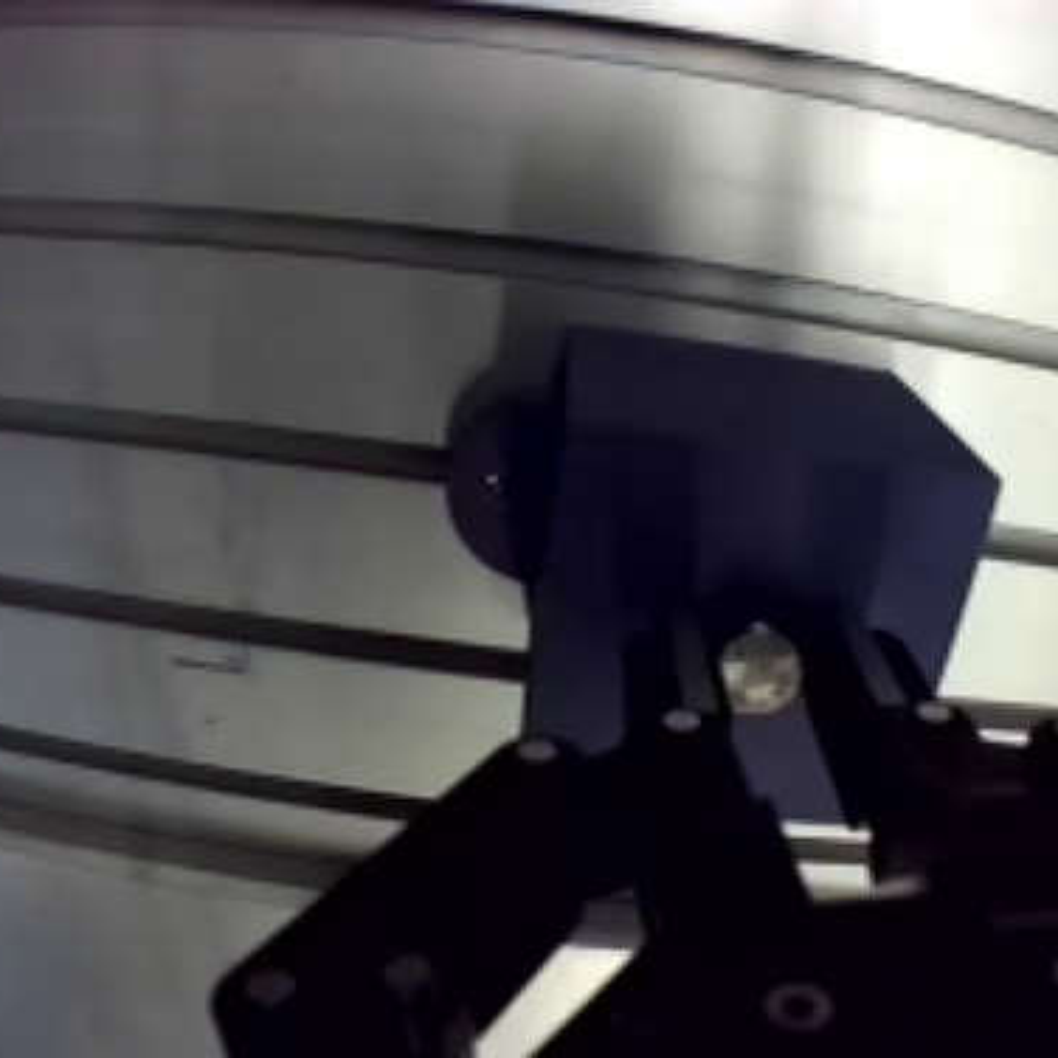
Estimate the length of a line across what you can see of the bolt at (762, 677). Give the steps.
Real size ≈ 1.5 cm
Opposite edges: (762, 623), (762, 713)
Apparent size = 713 − 623 = 90 px
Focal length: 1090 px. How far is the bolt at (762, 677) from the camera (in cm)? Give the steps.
Distance from the camera = focal length × real size / apparent size = 1090 × 1.5 / 90 = 18.2 cm
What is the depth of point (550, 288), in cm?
23.1
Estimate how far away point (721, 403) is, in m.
0.190
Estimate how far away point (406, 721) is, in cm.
27.5
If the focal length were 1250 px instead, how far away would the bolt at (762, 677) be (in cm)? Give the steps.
Distance from the camera = focal length × real size / apparent size = 1250 × 1.5 / 90 = 20.8 cm
